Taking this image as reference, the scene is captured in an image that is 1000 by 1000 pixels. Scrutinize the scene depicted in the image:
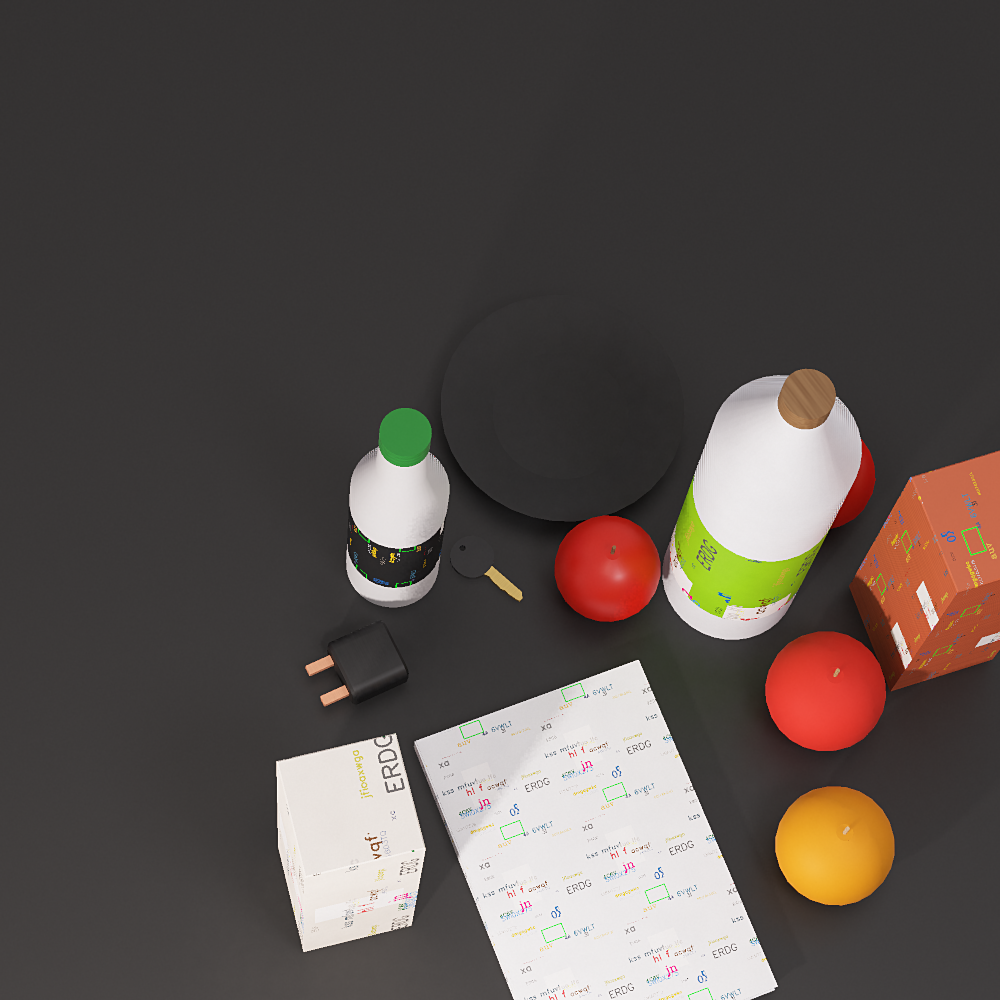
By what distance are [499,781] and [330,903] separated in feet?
0.602

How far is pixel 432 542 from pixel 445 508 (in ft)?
0.122

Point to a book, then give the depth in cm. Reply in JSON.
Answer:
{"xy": [592, 849], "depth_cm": 180.8}

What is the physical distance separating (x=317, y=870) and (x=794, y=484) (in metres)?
0.344

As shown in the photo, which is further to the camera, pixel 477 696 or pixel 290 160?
pixel 290 160

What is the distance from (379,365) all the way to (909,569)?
0.391 metres

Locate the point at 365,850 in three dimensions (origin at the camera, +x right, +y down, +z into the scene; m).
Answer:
(-0.074, 0.193, 1.602)

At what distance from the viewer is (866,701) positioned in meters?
1.801

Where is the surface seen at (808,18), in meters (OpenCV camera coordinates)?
(0.217, -0.338, 2.038)

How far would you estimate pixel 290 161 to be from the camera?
1.973 m

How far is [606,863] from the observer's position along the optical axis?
180.5cm

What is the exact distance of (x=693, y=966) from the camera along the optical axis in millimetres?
1787

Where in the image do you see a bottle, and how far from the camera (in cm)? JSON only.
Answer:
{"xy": [760, 503], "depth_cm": 165.4}

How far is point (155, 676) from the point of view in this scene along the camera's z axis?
1841 mm

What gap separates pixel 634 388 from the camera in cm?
192.3

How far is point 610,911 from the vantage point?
179.5 cm

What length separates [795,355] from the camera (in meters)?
1.948

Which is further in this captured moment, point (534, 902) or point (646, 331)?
point (646, 331)
